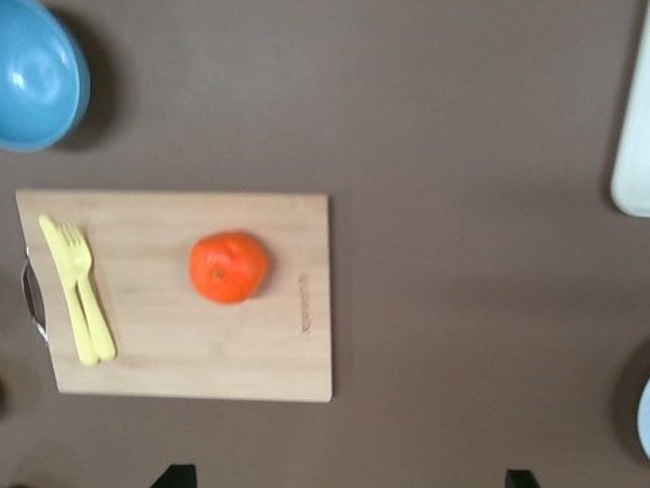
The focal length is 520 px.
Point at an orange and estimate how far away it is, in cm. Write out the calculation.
Pixel: (228, 262)
Edge pixels: (189, 267), (267, 267)
Size in pixels = 267 − 189 = 78 px
True size ≈ 7.5 cm
Depth = focal length × true size ÷ size in pixels = 520 × 7.5 ÷ 78 = 50.0 cm
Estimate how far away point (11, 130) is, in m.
0.51
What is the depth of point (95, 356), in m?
0.60
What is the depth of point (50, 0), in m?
0.50
